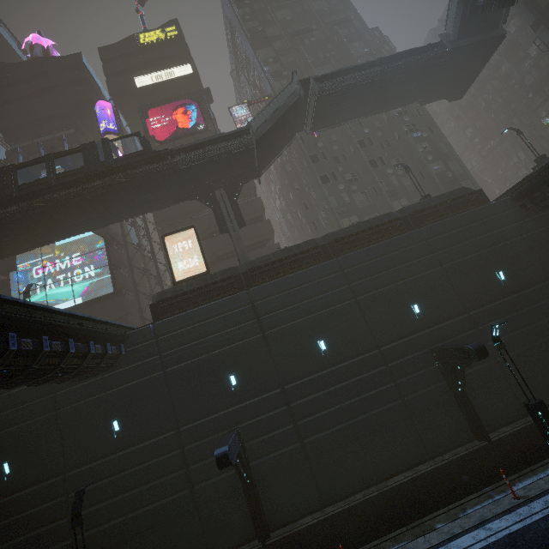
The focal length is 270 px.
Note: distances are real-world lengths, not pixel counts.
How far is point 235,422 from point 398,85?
30.7 m

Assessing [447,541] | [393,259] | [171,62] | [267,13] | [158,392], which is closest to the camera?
[447,541]

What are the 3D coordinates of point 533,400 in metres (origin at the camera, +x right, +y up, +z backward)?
(10.21, -4.95, -10.80)

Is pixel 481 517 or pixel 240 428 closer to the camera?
pixel 481 517

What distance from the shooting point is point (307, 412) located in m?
14.9

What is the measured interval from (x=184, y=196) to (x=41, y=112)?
28704 mm

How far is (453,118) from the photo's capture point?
215 ft

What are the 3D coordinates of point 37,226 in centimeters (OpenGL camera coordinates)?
(-1848, 371, -2139)

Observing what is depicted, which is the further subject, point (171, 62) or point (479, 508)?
point (171, 62)

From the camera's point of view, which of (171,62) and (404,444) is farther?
(171,62)

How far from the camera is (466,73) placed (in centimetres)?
2653

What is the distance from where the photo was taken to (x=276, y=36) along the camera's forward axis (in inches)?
1569

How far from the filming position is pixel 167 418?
590 inches

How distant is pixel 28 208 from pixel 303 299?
20656mm

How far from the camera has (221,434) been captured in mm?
14562

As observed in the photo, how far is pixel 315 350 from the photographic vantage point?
16016 mm

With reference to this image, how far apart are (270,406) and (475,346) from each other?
1040 cm

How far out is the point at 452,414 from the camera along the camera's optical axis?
1498 centimetres

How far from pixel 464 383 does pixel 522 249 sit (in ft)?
33.2

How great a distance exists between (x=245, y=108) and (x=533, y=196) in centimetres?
4728

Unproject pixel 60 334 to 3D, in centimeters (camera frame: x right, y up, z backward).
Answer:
(-861, -240, -1104)

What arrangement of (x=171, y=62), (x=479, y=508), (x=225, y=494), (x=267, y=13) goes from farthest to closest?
(x=267, y=13) > (x=171, y=62) > (x=225, y=494) > (x=479, y=508)

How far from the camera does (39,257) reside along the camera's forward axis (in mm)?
28766
